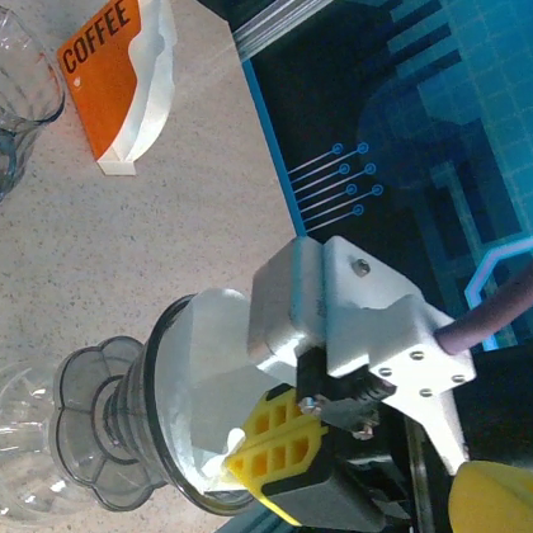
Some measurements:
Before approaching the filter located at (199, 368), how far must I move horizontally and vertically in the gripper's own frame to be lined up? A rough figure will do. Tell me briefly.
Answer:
The gripper should go 1 cm left and 5 cm down.
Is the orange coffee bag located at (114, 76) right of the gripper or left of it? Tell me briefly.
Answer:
The orange coffee bag located at (114, 76)? left.
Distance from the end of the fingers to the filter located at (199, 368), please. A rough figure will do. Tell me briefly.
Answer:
The fingertips are 12 cm from the filter located at (199, 368).
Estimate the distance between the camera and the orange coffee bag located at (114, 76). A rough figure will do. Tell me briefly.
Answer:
44 cm from the camera.
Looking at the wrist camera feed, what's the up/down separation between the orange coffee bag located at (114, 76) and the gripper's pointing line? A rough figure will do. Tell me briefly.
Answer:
Moving 5 cm up aligns it.
